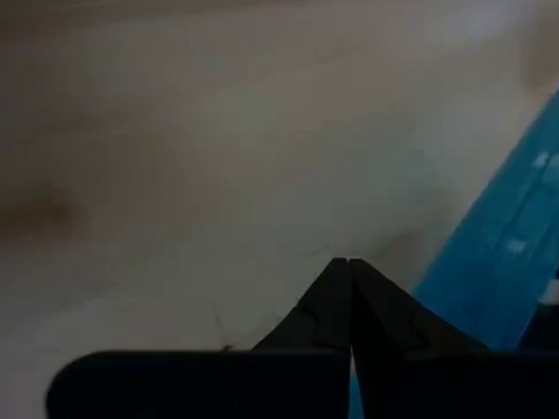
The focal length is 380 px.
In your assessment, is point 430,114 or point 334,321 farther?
point 430,114

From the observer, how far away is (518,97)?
194mm

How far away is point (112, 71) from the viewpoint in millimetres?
88

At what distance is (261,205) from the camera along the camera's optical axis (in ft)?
0.404

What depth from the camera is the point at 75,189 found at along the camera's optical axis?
0.092m

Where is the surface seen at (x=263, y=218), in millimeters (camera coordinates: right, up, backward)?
(-5, -3, -125)

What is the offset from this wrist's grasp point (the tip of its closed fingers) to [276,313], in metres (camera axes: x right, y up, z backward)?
(-0.022, -0.020, -0.036)

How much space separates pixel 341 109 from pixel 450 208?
0.307ft

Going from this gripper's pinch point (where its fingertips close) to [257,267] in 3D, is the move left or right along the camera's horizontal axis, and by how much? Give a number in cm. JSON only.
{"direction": "left", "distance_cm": 2.8}

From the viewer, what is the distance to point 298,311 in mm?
71

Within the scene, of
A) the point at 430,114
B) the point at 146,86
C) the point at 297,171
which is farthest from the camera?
the point at 430,114

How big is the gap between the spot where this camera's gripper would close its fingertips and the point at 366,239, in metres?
0.052

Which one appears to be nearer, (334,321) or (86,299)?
(334,321)

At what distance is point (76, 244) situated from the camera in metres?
0.097

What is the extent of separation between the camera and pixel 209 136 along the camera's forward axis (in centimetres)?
10.6

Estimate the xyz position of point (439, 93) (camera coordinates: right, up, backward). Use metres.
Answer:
(0.068, 0.049, -0.154)

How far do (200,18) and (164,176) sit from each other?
0.133 feet

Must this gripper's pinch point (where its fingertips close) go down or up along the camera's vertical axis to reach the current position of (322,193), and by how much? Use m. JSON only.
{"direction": "up", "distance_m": 0.026}

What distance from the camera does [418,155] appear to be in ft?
0.518

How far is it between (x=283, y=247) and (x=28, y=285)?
0.240 ft

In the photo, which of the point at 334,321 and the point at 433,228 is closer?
the point at 334,321

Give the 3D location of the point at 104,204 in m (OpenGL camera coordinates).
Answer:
(-0.043, 0.001, -0.097)

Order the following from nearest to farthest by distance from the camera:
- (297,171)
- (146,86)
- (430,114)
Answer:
(146,86) → (297,171) → (430,114)

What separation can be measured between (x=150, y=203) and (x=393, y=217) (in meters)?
0.102

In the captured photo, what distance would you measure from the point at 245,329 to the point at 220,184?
57 mm

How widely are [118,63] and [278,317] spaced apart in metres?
0.101

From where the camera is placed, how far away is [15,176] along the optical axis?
0.085 meters
